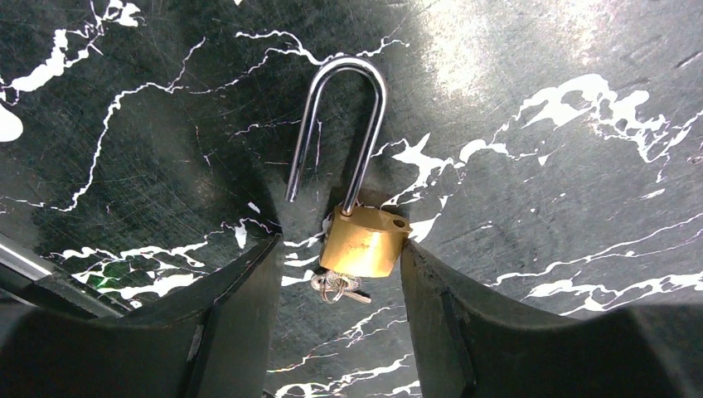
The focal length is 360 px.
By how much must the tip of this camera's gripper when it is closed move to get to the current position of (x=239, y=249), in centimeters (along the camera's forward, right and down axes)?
(0.2, -4.2, 0.2)

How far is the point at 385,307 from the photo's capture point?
182 millimetres

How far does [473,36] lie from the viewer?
4.03 inches

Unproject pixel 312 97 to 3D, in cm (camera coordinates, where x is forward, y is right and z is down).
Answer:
(10.8, -1.0, -3.2)

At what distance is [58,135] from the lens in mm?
114

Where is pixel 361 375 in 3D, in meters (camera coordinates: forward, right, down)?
(0.228, 0.010, 0.111)

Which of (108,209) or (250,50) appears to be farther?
(108,209)

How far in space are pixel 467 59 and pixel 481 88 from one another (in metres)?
0.011

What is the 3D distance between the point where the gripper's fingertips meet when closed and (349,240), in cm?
1.6

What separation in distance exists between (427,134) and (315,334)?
128 millimetres

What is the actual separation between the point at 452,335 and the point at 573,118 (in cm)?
9.1

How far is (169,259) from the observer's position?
0.501 ft

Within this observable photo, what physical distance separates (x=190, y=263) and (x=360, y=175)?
3.37 inches

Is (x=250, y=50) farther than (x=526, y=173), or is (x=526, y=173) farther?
(x=526, y=173)

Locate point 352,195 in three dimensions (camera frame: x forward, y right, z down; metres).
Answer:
(0.130, 0.003, -0.003)

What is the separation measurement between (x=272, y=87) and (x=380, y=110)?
0.112ft

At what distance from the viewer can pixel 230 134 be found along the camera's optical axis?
4.63 inches

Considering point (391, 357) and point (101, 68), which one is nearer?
point (101, 68)

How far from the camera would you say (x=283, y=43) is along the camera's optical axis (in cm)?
10.1

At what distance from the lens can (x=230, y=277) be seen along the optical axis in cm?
9.8

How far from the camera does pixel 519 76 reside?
11.1cm

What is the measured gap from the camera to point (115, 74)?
0.103m

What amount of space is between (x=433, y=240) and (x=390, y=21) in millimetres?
90

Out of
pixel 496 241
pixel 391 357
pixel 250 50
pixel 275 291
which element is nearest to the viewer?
pixel 250 50

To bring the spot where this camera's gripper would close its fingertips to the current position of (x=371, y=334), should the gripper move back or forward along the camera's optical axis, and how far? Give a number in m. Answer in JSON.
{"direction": "forward", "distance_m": 0.049}

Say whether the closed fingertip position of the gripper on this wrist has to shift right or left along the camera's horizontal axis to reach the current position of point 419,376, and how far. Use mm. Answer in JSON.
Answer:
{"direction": "right", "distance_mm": 25}

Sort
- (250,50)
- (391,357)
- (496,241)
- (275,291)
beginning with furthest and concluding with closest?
(391,357)
(496,241)
(275,291)
(250,50)
